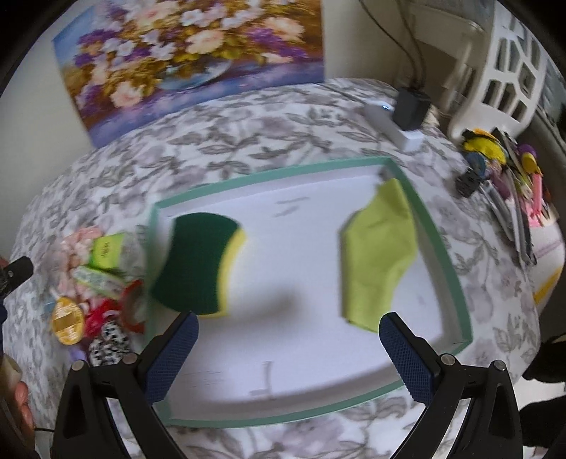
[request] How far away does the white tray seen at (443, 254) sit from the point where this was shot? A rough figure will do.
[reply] 179 mm
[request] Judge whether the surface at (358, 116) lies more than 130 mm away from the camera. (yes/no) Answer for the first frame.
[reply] Yes
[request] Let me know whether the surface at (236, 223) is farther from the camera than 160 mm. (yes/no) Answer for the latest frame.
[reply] Yes
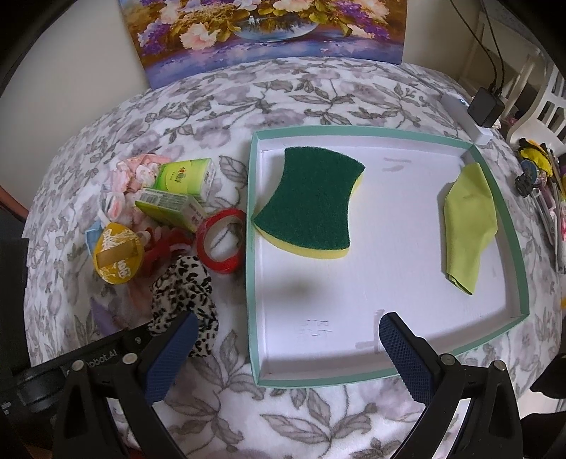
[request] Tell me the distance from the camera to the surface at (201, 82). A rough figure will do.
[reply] 315 mm
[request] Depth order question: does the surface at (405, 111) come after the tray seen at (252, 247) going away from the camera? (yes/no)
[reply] Yes
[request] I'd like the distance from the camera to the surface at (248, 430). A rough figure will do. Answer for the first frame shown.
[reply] 142 mm
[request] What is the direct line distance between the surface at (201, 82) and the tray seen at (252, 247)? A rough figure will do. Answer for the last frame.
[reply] 390 mm
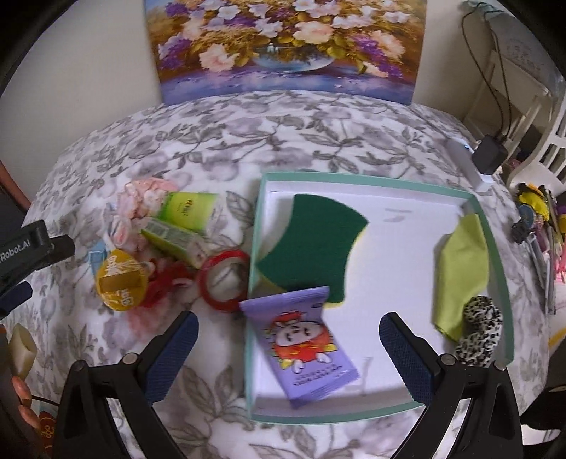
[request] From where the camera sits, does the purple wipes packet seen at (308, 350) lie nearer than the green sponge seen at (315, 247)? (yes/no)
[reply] Yes
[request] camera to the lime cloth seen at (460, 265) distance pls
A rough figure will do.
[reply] 181 mm
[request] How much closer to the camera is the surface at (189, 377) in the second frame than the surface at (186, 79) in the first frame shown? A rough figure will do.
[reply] 157 mm
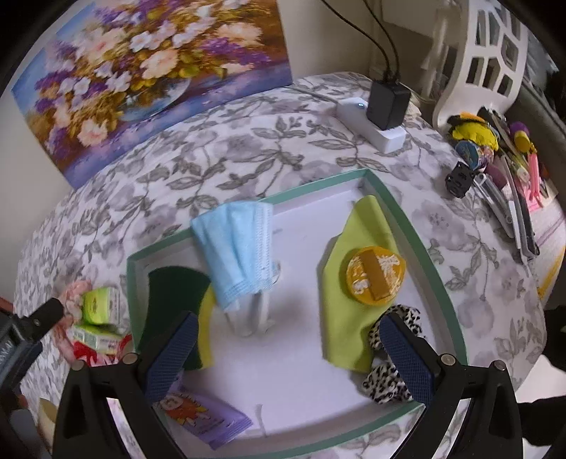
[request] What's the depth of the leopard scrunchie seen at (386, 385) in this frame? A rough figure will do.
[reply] 126 mm
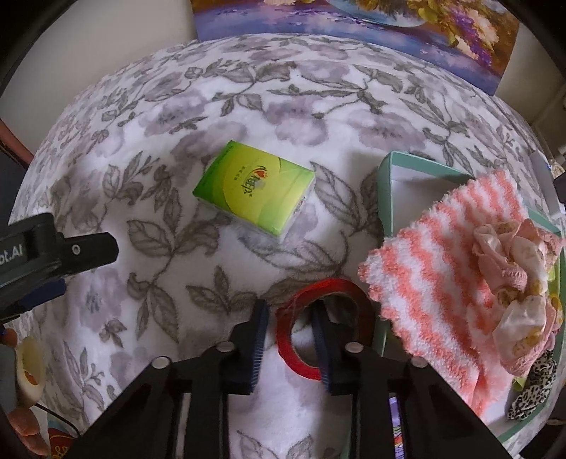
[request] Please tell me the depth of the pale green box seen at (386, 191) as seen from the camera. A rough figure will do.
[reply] 117 mm
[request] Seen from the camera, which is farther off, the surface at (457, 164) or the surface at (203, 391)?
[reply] The surface at (457, 164)
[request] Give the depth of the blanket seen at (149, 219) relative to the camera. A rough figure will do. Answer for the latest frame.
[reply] 144 mm
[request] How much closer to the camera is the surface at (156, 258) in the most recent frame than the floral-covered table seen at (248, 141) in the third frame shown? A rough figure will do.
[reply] 156 mm
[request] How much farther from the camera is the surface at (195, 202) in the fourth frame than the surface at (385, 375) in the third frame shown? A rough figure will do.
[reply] 101 mm
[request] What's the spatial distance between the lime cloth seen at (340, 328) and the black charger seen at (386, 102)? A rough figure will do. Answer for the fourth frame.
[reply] 264 mm
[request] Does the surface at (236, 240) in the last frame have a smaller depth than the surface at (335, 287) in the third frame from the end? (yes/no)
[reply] Yes
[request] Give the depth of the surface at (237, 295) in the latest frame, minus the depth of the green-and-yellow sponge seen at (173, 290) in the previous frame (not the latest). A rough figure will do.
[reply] -51 mm
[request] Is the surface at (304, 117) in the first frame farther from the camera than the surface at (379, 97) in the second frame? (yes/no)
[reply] Yes
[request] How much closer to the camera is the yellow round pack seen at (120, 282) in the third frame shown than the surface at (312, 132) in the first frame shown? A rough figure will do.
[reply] 156 mm
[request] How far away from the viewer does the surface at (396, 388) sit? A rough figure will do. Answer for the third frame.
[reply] 149 mm
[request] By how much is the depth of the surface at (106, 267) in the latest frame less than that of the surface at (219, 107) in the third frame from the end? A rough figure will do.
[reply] 216 mm
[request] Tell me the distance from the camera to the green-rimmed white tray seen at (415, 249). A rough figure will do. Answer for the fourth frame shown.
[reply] 182 mm
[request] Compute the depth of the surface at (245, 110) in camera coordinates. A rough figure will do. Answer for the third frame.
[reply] 339 mm
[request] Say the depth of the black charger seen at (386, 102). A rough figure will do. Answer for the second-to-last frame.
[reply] 205 mm
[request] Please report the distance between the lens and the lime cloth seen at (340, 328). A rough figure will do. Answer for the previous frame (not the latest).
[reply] 167 mm
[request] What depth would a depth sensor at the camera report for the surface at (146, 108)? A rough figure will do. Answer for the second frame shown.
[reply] 310 mm
